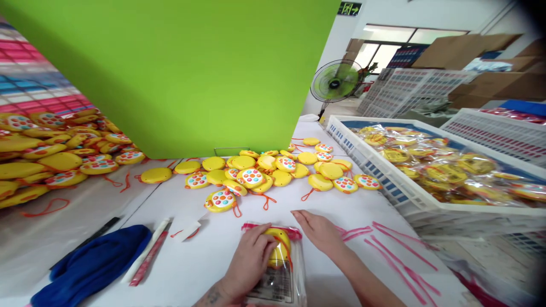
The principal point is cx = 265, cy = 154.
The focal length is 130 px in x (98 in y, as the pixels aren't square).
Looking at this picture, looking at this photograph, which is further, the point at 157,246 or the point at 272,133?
the point at 272,133

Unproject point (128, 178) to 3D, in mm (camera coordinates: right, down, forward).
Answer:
(-500, 118, 490)

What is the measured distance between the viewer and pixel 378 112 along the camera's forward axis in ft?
9.226

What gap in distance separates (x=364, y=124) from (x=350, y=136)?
1.438 ft

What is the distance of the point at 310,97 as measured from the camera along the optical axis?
7.982 ft

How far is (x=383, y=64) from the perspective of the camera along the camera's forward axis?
3.596 m

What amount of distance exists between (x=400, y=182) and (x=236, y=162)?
0.578 m

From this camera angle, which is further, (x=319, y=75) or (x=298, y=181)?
(x=319, y=75)

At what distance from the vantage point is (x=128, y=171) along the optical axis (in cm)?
51.1

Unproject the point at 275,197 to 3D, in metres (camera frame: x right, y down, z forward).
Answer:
(0.038, 0.191, 0.453)

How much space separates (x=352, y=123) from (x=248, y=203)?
1.095 metres

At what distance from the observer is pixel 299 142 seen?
764 mm

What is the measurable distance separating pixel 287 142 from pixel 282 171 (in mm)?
175

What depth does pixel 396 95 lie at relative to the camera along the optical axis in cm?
238.2

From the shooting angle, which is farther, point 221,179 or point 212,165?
point 212,165

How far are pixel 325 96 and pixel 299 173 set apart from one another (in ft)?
5.017

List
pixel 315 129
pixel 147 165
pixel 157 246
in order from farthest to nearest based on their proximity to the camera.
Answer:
pixel 315 129, pixel 147 165, pixel 157 246

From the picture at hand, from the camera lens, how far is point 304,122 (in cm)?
107.5

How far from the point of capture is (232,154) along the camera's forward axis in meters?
0.592

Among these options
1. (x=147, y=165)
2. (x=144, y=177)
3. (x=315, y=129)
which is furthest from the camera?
(x=315, y=129)

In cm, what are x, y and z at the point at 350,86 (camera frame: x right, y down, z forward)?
(89.0, -94.0, 138.6)

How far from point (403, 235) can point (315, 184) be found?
28.0 cm

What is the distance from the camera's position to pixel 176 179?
48.8cm
